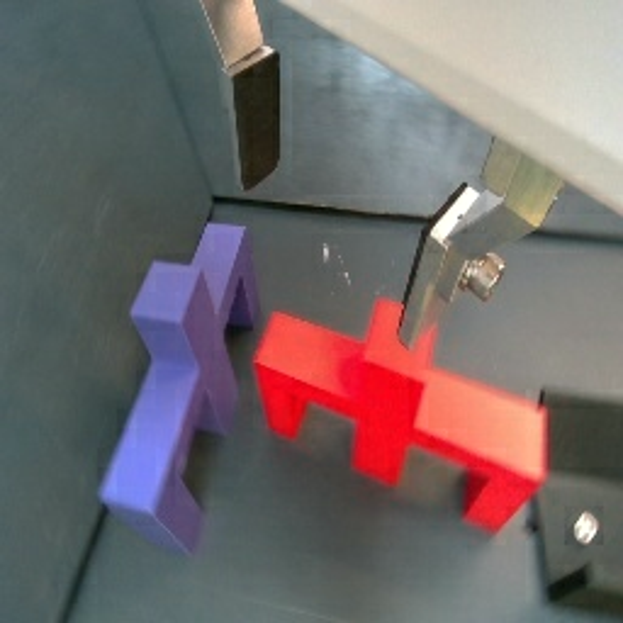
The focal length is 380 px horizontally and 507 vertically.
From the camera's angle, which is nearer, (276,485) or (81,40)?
(276,485)

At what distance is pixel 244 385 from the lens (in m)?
0.294

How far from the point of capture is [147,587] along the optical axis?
0.231 m

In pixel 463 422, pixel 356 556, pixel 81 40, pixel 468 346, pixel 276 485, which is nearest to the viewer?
pixel 463 422

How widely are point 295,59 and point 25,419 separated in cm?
31.3

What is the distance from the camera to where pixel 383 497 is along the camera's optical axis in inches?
9.74

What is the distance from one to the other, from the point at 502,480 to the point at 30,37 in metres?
0.393

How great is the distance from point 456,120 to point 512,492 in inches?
9.90

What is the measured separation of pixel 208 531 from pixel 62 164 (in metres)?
0.228

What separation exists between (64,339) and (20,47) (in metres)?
0.171

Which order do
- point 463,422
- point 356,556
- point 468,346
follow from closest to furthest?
point 463,422, point 356,556, point 468,346

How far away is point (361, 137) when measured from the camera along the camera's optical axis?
1.184 ft

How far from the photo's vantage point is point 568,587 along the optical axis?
7.68 inches

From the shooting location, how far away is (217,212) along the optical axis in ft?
1.282

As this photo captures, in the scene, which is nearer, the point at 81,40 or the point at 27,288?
the point at 27,288

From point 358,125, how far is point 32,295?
0.935 ft

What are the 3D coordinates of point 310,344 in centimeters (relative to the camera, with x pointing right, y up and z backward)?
(0.4, -1.3, -22.6)

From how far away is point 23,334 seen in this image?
0.238 metres

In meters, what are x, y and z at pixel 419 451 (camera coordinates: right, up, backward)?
(0.079, -0.071, -0.260)

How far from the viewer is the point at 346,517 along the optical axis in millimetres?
243

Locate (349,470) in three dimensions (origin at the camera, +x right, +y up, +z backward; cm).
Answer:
(3.0, -7.9, -25.7)

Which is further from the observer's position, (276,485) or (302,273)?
(302,273)

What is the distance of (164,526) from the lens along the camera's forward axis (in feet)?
0.654
